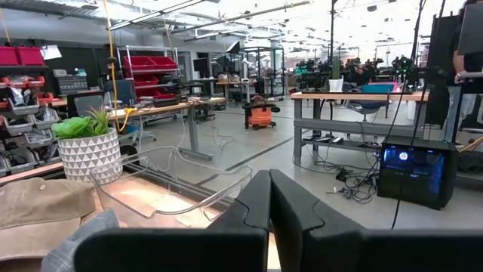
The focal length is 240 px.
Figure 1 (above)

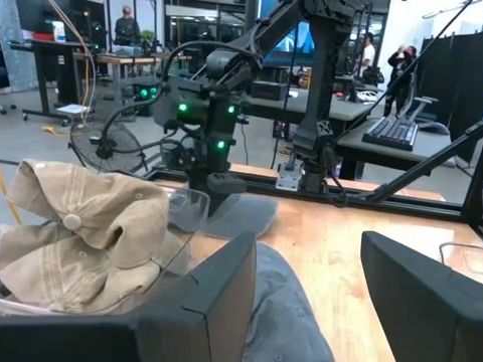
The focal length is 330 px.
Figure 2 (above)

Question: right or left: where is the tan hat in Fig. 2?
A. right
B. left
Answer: B. left

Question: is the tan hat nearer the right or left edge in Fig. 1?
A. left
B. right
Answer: A. left

